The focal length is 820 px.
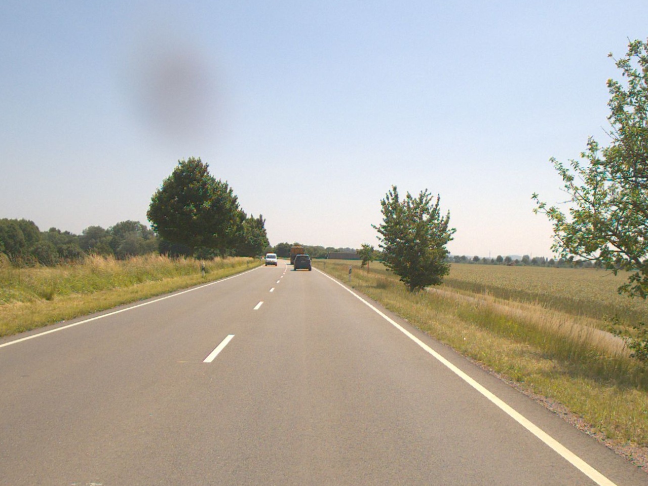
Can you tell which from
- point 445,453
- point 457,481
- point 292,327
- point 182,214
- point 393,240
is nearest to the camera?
point 457,481

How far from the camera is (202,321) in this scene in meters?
19.6

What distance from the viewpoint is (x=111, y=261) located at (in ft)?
115

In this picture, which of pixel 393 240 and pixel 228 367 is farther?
pixel 393 240

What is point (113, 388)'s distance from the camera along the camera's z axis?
9423 millimetres

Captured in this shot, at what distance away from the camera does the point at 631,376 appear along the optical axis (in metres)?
11.6

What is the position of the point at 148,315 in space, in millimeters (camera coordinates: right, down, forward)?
(-4491, 1777, 20886)

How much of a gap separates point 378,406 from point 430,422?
0.90 m

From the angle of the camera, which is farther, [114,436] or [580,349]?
[580,349]

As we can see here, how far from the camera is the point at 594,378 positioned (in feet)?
37.7

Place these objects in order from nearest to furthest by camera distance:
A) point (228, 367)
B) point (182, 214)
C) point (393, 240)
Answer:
point (228, 367), point (393, 240), point (182, 214)

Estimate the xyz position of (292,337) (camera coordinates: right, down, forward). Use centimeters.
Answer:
(-61, 174, 1572)

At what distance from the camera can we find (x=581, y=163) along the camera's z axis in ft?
49.7

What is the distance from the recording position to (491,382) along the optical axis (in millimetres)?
10181

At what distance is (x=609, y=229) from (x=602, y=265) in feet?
2.26

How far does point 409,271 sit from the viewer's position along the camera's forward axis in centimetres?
4519

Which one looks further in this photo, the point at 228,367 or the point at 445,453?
the point at 228,367

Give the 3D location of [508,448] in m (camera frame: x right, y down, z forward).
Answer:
(1.53, 1.63, 6.77)

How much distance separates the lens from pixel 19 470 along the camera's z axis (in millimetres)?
5885

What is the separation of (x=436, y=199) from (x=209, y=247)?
24.7 meters

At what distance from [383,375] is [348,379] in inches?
21.9

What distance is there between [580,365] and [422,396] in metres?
4.49

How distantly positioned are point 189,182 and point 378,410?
188 ft
